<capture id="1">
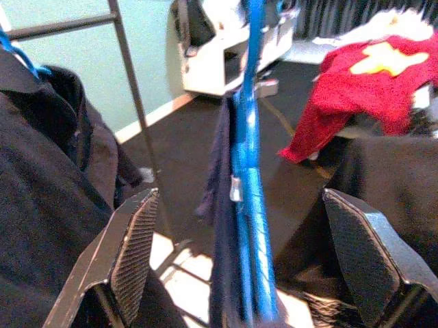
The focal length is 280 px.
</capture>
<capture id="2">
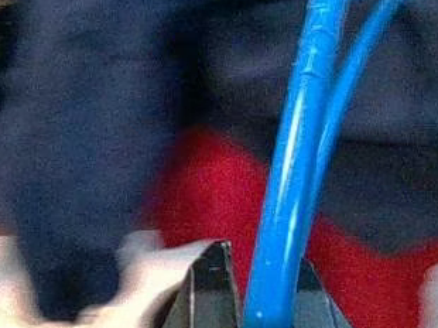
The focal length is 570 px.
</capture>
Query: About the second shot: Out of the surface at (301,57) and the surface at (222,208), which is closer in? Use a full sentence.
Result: Comparing the surface at (301,57) with the surface at (222,208), the nearer to the camera is the surface at (301,57).
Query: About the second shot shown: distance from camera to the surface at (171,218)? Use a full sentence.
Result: Looking through the camera, the surface at (171,218) is about 32.8 cm away.
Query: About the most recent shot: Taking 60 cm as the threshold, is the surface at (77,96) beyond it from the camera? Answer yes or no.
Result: No.
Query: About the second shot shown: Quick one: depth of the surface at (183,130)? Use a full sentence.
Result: The surface at (183,130) lies at roughly 31.3 cm from the camera.
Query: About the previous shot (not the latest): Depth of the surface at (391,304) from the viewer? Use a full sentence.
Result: The estimated depth of the surface at (391,304) from the camera is 7.0 cm.
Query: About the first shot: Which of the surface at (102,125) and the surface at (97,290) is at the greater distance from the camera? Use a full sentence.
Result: Between the surface at (102,125) and the surface at (97,290), the one lying at greater depth is the surface at (102,125).
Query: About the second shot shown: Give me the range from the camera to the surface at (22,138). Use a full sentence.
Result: The camera depth at the surface at (22,138) is 32.4 cm.
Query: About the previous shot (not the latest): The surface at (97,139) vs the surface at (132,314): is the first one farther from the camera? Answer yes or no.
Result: Yes.
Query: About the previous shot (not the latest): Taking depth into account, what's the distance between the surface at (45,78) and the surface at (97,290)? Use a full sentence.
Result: From the surface at (45,78) to the surface at (97,290) it is 31.9 cm.
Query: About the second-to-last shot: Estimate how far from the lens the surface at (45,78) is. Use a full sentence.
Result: Measured from the camera, the surface at (45,78) is 31.1 cm away.
